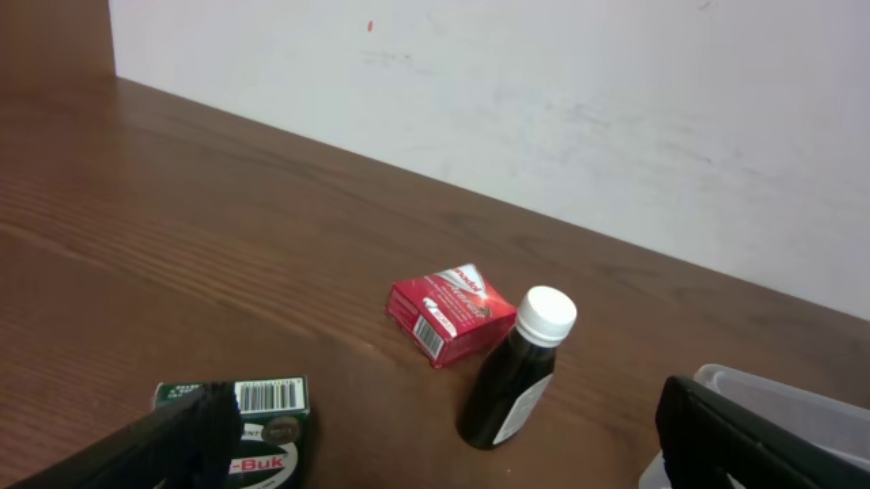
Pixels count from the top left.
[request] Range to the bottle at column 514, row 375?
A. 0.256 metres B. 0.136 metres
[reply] A. 0.256 metres
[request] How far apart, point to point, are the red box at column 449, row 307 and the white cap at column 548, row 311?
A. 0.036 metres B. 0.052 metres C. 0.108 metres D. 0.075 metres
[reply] C. 0.108 metres
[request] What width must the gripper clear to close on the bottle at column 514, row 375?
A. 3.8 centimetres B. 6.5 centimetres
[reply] A. 3.8 centimetres
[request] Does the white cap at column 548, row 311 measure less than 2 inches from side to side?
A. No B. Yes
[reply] B. Yes
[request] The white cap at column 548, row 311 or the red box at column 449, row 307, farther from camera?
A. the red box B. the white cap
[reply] A. the red box
